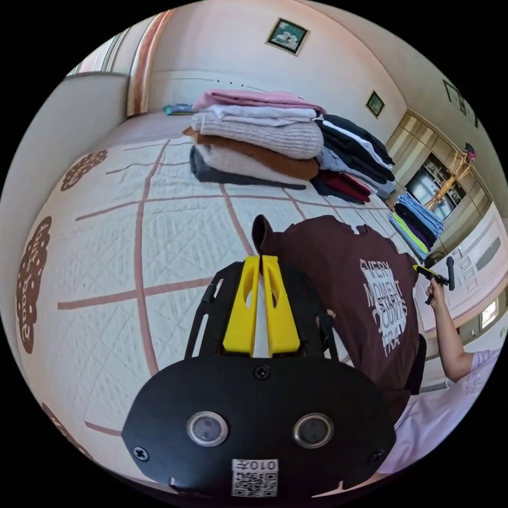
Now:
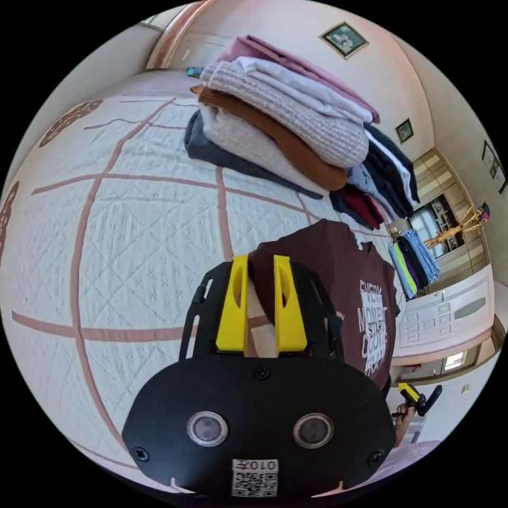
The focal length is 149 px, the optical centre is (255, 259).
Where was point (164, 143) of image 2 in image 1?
[178, 175]
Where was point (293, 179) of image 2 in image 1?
[276, 178]
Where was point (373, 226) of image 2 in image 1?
[362, 200]
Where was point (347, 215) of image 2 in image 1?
[334, 196]
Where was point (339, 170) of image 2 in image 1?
[309, 161]
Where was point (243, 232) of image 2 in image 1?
[248, 219]
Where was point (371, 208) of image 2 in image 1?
[351, 184]
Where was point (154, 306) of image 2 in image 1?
[199, 264]
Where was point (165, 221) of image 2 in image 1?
[196, 220]
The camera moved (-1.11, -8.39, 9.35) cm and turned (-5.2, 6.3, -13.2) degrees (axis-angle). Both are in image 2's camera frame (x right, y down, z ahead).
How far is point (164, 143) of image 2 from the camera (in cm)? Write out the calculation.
Same point in image 1: (178, 175)
Lens distortion: too large to triangulate
Depth ≈ 20.2 cm
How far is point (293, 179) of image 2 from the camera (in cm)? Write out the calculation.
Same point in image 1: (276, 178)
Lens distortion: too large to triangulate
Depth ≈ 31.9 cm
